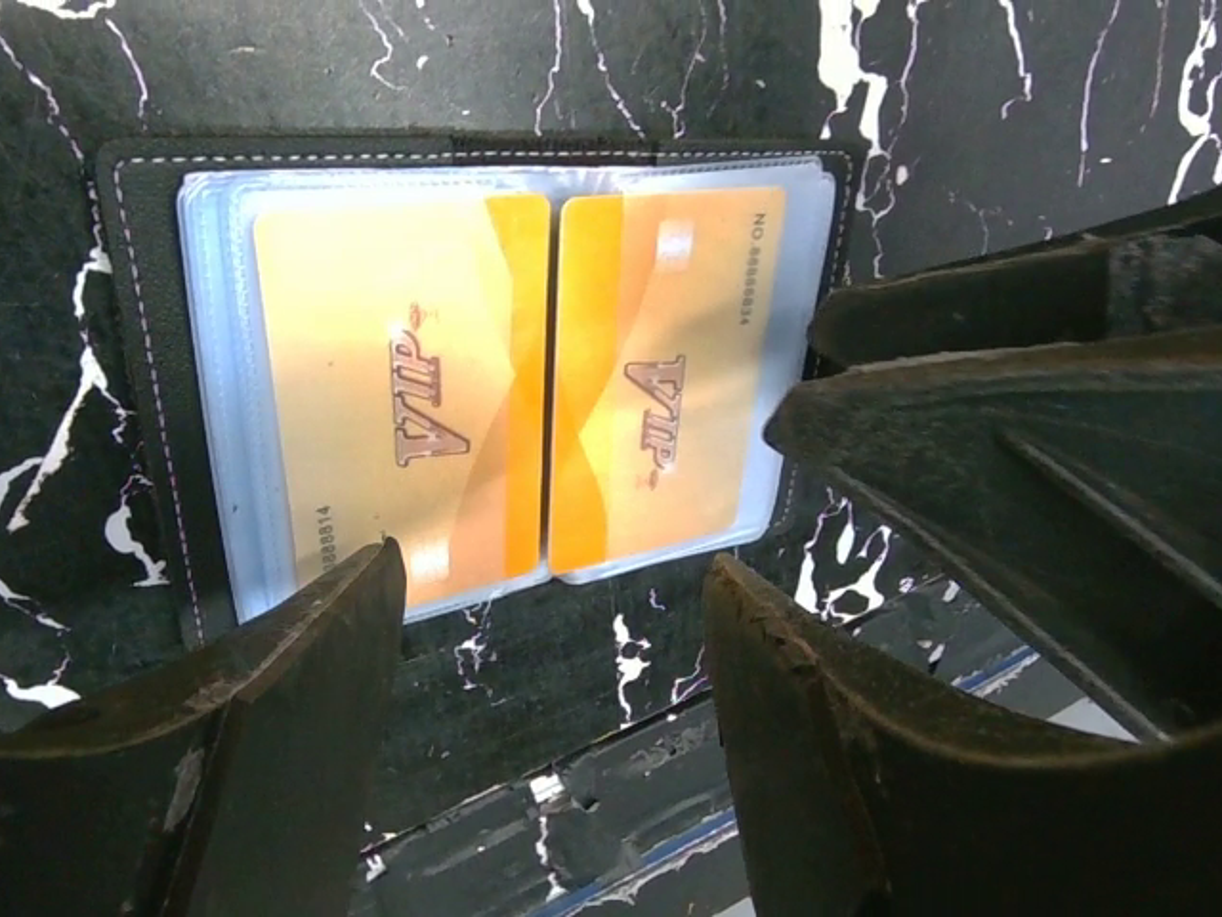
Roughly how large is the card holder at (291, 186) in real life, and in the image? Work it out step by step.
Actual size: about 14.4 cm
Edges: (136, 393), (796, 376)
Size in pixels = sqrt((796 - 136)^2 + (393 - 376)^2) = 660 px
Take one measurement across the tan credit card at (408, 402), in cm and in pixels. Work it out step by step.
Actual size: about 5.2 cm
Edges: (277, 410), (542, 395)
Size in pixels = sqrt((542 - 277)^2 + (410 - 395)^2) = 265 px
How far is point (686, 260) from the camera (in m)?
0.173
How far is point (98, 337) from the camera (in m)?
0.140
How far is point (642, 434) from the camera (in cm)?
18.8
